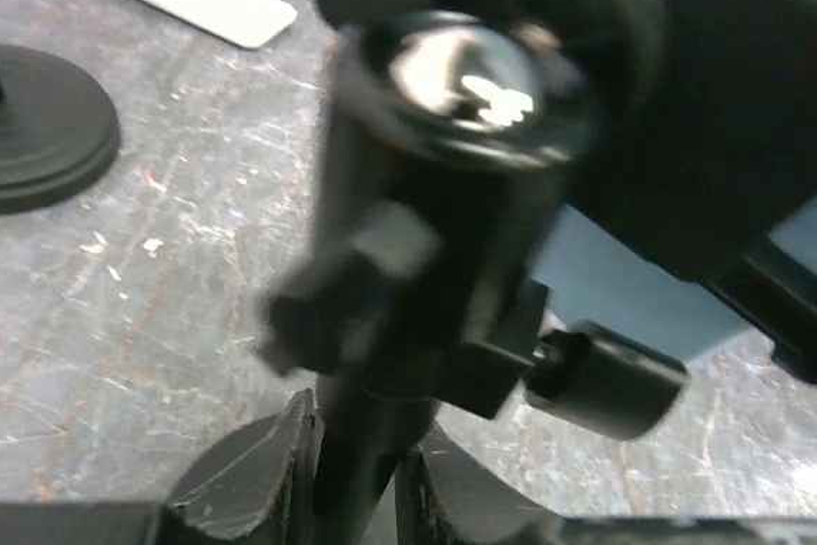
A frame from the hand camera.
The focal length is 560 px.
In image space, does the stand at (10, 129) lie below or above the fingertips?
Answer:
above
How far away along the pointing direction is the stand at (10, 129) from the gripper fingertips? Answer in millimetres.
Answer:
153 millimetres
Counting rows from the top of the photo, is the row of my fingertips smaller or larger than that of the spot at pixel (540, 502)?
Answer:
smaller
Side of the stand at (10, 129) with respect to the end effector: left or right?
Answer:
left
